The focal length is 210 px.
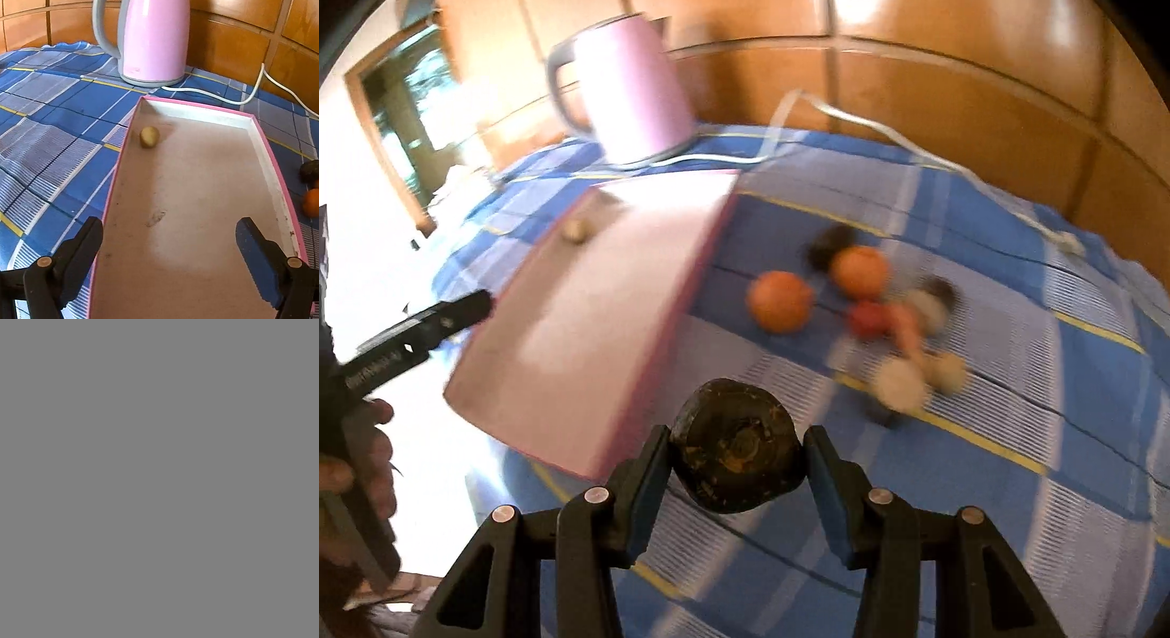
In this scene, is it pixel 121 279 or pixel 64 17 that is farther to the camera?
pixel 64 17

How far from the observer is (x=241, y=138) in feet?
1.003

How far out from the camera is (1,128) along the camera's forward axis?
0.280m

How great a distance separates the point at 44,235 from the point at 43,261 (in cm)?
12.3

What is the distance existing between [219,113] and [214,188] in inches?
5.39

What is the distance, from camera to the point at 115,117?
0.316 m

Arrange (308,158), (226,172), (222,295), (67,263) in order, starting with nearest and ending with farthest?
(67,263) < (222,295) < (226,172) < (308,158)

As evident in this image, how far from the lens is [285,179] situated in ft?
0.867

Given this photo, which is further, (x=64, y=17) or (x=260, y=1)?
(x=64, y=17)

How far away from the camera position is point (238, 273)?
0.531ft

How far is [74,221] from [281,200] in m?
0.223

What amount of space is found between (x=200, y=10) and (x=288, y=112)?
0.333 metres

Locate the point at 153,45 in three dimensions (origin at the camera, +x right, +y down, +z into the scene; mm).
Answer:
(-13, -206, 339)

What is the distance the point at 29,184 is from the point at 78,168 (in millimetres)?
65

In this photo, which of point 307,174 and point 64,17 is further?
point 64,17

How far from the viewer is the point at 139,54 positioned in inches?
13.84

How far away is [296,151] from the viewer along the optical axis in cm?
31.8

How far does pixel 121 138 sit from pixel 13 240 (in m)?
0.188

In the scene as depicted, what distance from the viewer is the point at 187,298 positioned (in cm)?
14.4

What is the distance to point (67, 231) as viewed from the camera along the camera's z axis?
176mm

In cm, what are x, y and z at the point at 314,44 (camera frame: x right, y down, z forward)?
(37.5, -28.5, 34.4)

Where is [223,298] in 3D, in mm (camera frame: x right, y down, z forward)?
(54, 120, 144)

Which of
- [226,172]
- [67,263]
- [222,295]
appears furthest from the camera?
[226,172]
